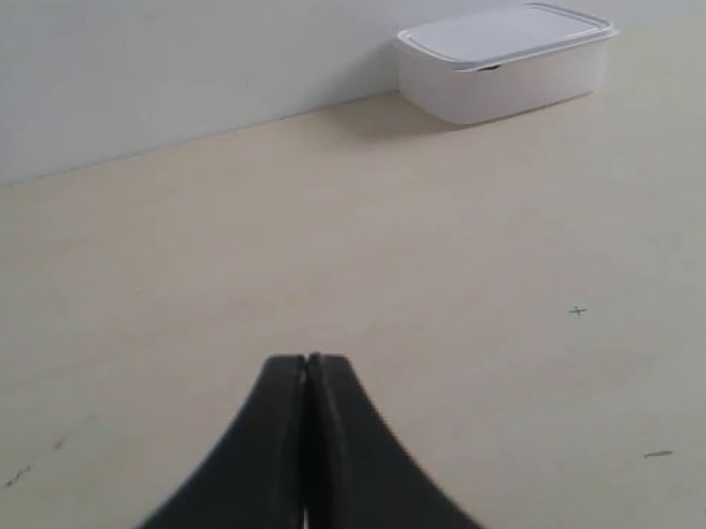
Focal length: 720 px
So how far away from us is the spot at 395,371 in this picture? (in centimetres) 39.9
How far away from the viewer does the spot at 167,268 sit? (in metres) 0.501
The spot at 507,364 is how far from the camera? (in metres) 0.398
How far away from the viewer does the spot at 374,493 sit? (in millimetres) 79
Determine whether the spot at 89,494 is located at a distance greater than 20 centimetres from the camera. yes
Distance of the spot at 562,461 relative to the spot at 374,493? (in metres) 0.288
